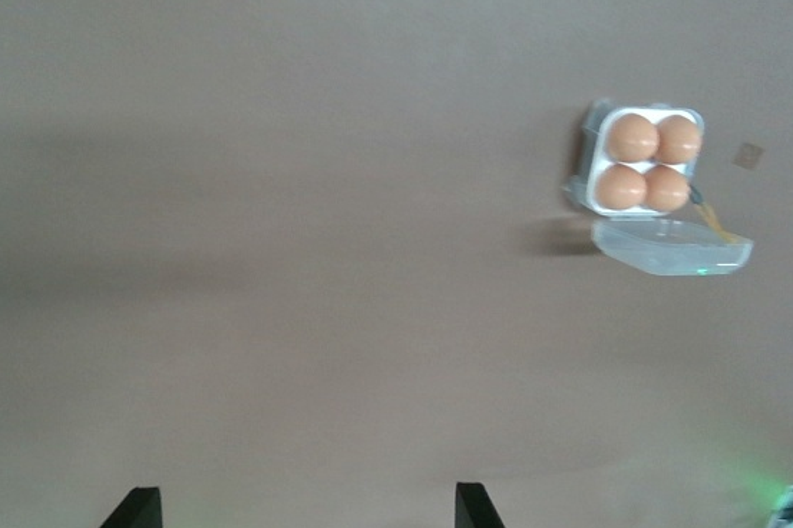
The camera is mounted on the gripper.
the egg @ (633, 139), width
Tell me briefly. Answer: The egg @ (633, 139) is roughly 4.3 cm across.
